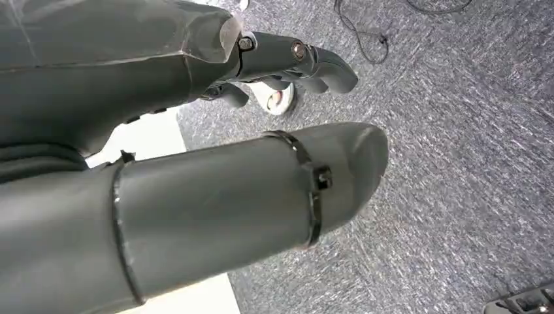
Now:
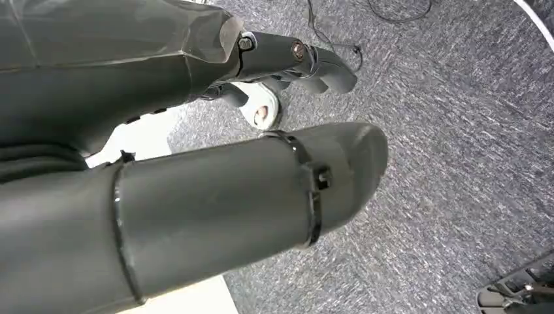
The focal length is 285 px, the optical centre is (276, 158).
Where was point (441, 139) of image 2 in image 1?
[464, 143]
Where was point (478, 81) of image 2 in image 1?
[514, 85]
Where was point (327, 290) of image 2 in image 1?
[326, 283]
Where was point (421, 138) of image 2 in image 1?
[443, 140]
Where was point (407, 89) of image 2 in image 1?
[433, 87]
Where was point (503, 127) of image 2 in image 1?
[536, 138]
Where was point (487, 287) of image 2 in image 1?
[495, 302]
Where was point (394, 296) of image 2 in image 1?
[395, 298]
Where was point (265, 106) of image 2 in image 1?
[280, 92]
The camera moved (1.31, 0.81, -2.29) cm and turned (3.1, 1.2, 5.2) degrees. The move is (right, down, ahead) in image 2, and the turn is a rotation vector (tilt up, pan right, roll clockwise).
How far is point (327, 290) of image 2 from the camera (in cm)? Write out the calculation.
In image 1: (326, 283)
Lens distortion: small
Without the rotation = (326, 283) rotated by (-3.1, -1.2, -5.2) degrees = (333, 296)
Disparity in x = 333 - 327 = 6 px, too small to triangulate
Estimated depth: about 81.1 cm
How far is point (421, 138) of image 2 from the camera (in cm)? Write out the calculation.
In image 1: (443, 140)
Lens distortion: small
Without the rotation = (443, 140) rotated by (-3.1, -1.2, -5.2) degrees = (433, 141)
Disparity in x = 433 - 421 = 12 px
Pixels from centre = 433 - 276 = 157 px
Depth = (focal length * move right - pixels from centre * move ahead) / disparity = (285 * 1.31 - 157 * (-2.29)) / 12 = (373.35 - (-359.53)) / 12 = 732.88 / 12 = 61.1 cm
